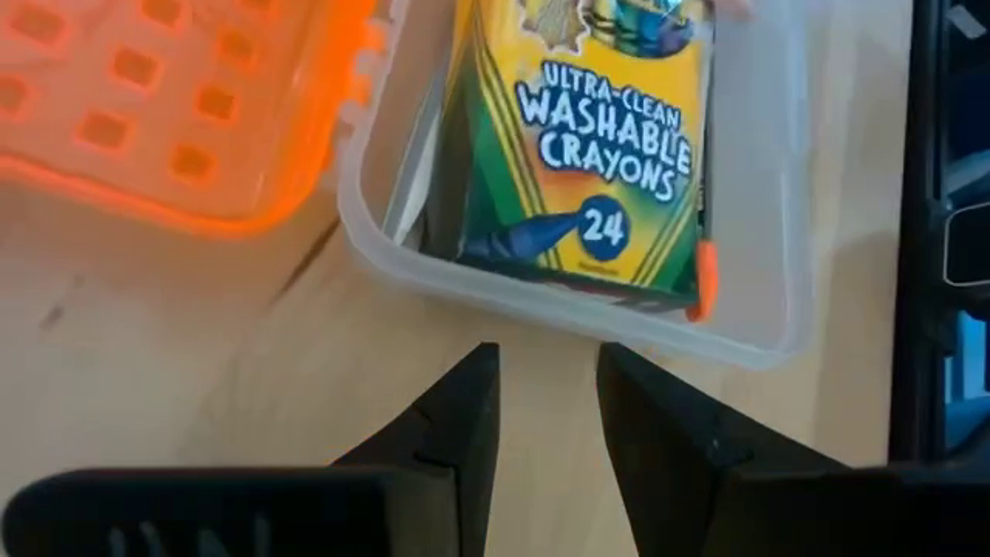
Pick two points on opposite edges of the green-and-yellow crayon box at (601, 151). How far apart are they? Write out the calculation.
True size: about 7.3 cm
Endpoints: (439, 147), (700, 154)
Size in pixels = sqrt((700 - 439)^2 + (154 - 147)^2) = 261 px
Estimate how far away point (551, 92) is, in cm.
12.1
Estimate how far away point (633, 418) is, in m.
0.081
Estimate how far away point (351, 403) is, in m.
0.124
